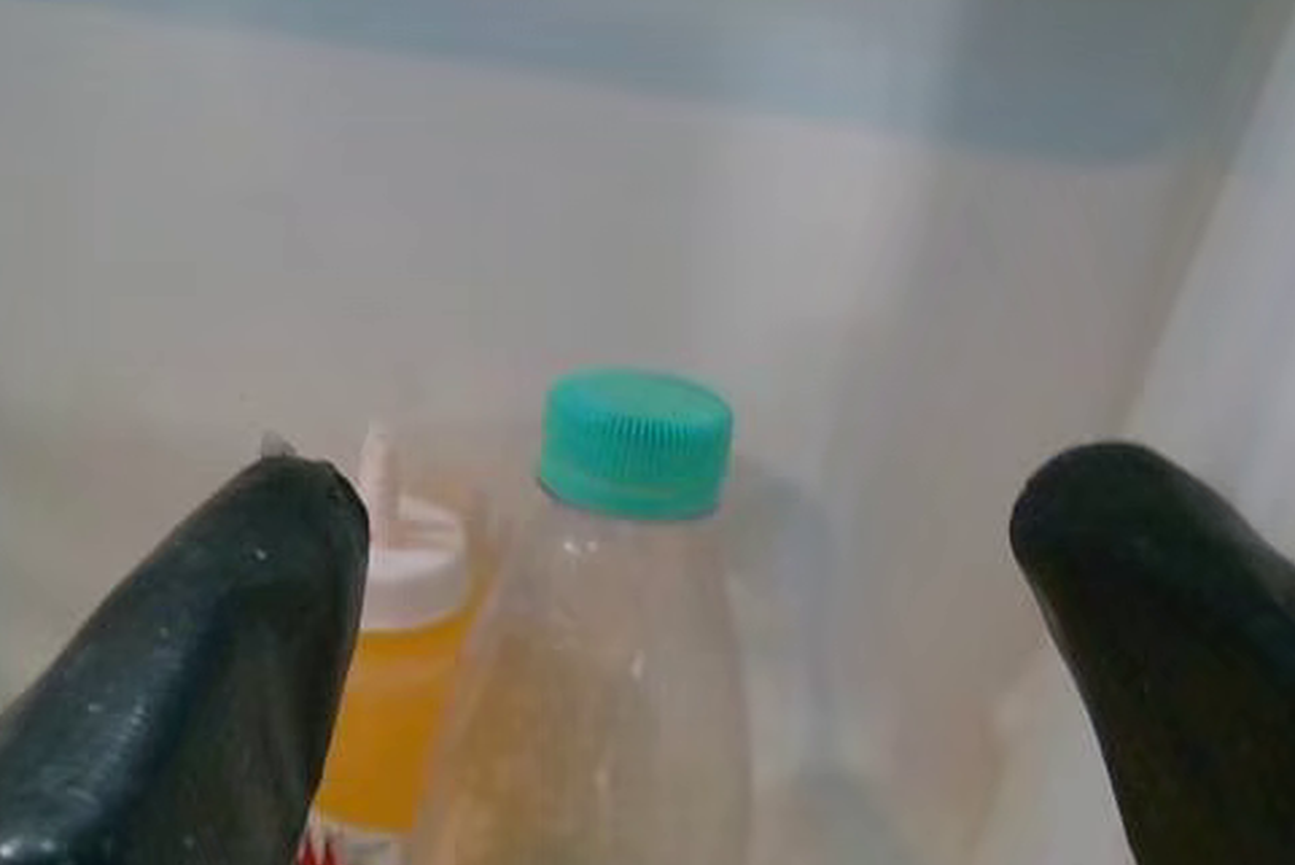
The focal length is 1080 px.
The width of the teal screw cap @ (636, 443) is 2.8 centimeters.
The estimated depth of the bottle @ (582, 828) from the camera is 18.7 centimeters.
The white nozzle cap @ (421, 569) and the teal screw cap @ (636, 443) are 5.5 centimeters apart.
